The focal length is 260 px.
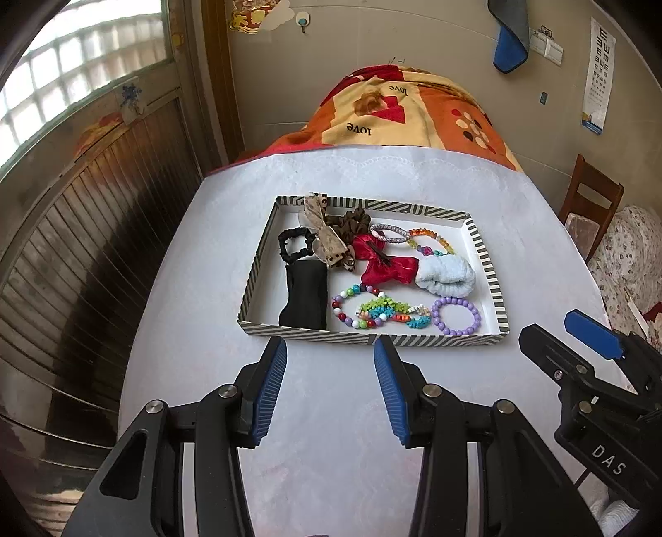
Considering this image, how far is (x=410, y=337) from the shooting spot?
0.851 feet

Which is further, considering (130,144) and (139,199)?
(139,199)

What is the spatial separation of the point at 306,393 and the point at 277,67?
2.639 ft

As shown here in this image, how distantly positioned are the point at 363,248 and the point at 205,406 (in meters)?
0.317

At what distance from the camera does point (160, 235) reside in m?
0.470

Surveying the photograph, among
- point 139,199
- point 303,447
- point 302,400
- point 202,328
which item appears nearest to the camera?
point 303,447

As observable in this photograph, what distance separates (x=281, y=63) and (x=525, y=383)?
2.988ft

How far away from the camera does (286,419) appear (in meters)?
0.237

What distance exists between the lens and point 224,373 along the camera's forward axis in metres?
0.263

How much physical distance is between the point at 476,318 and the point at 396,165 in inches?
12.17

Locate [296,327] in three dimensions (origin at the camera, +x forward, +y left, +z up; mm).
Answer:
(270, 37, -55)

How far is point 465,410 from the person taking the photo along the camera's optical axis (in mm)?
69

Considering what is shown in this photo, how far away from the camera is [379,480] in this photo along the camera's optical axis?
0.646 feet

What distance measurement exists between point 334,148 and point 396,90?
1.020 feet

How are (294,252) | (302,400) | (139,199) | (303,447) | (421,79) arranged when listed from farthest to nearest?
1. (421,79)
2. (139,199)
3. (294,252)
4. (302,400)
5. (303,447)

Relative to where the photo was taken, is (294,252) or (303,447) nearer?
(303,447)

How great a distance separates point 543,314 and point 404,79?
0.666 metres

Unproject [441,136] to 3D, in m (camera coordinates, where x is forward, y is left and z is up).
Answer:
(0.468, -0.246, 0.313)

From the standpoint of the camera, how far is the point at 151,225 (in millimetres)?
435

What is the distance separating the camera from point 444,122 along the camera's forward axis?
49.8cm

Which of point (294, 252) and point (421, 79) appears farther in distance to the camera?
point (421, 79)

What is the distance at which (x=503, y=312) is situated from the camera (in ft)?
0.901

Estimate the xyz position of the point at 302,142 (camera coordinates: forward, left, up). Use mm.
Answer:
(463, 59, 274)
